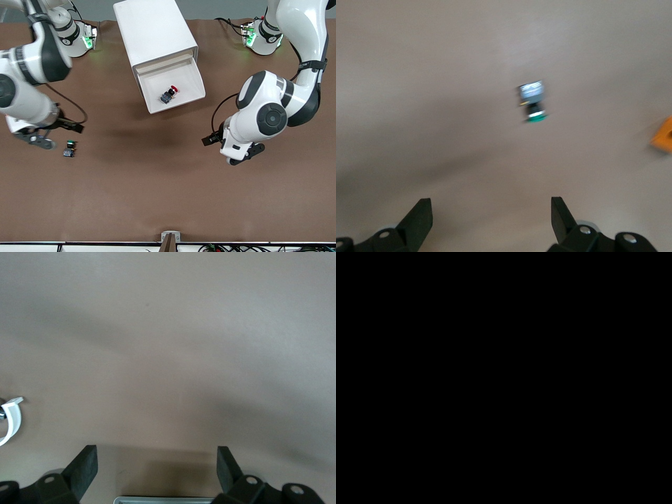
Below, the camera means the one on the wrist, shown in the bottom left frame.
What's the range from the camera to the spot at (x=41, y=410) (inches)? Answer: Its depth is about 16.1 inches.
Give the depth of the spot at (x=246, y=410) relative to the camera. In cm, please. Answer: I'd say 43.4 centimeters.
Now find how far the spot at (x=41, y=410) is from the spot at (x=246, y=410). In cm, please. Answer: It comes to 42.5 centimeters.
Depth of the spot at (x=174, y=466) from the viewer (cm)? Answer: It's roughly 48.5 centimeters from the lens.
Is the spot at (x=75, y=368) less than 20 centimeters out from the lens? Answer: nope
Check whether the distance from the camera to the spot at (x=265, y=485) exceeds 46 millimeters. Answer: yep
